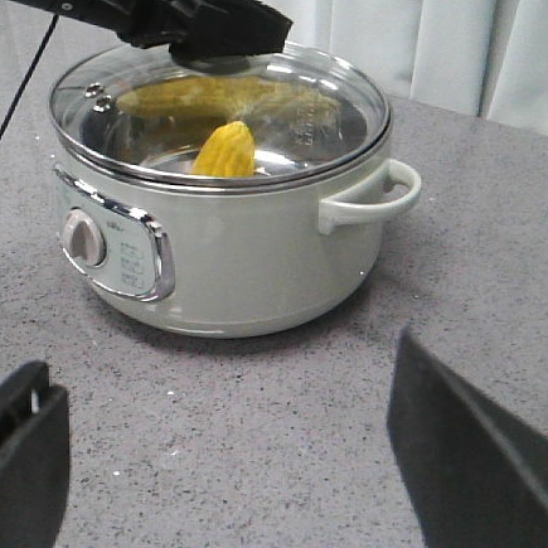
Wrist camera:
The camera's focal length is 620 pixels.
The pot seen at (218, 257) narrower than 10cm? Format: JSON
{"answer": false}

Judging by the image, which way, down or up, should the corn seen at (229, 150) go to reach the round knob? Format: JSON
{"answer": "down"}

Taking the corn as the fixed target, in which direction, right or left, must the round knob travel within the frame? Format: JSON
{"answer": "right"}

Considering only the vertical axis of the image, is the corn down or up from the pot seen at (218, 257)? Format: JSON
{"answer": "up"}

